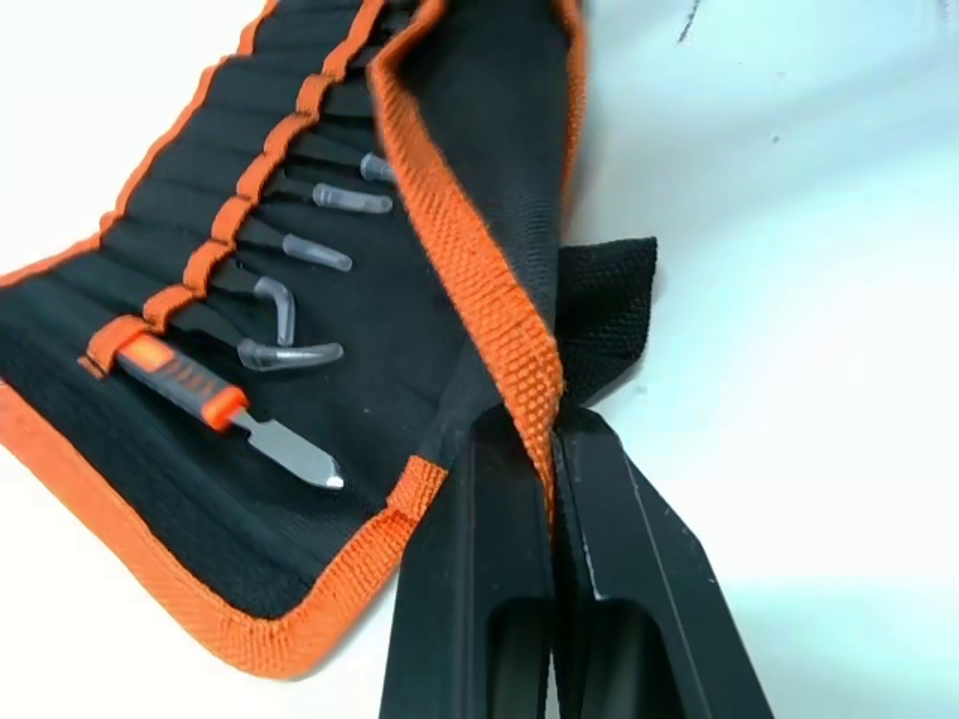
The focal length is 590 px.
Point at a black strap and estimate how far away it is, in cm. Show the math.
Pixel: (607, 307)
Opposite edges: (602, 386), (609, 243)
Size in the image = √((609 - 602)² + (386 - 243)²) = 143 px
Physical size ≈ 2.7 cm
Distance from the camera = focal length × physical size / size in the image = 590 × 2.7 / 143 = 11.1 cm
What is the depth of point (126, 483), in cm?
12.2
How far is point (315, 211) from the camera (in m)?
0.158
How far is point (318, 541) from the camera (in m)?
0.104
